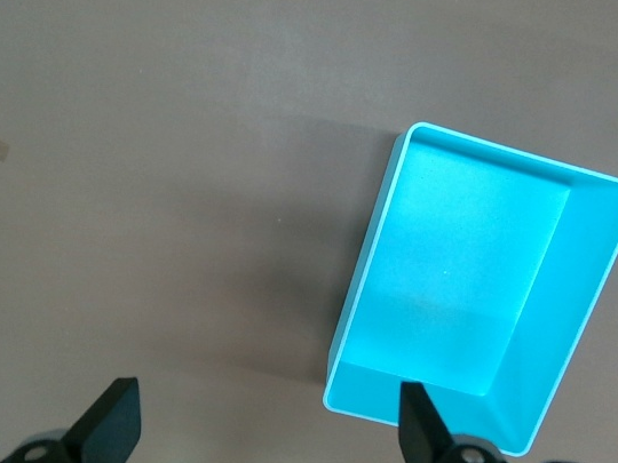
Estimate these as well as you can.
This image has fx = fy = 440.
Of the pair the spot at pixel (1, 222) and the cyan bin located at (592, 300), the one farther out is the spot at pixel (1, 222).
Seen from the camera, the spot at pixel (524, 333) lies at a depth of 54.2 cm.
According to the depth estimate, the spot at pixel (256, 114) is 51.3 cm from the camera.
